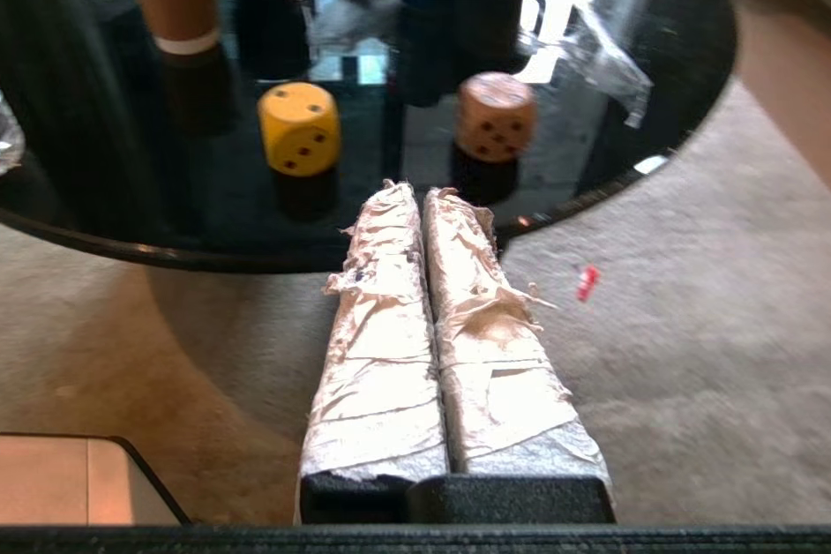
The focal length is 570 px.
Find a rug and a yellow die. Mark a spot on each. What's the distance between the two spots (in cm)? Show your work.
Rug: pixel (742, 352), depth ~ 80.8 cm
Yellow die: pixel (299, 118), depth ~ 38.4 cm
Offset across the image ~ 63.1 cm
Depth offset = 80.8 - 38.4 = 42.4 cm
Total distance = sqrt(offset across the image**2 + depth offset**2) = sqrt(63.1**2 + 42.4**2) = 76.0 cm
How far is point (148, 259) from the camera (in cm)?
38.2
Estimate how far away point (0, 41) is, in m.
0.534
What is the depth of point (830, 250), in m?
0.938
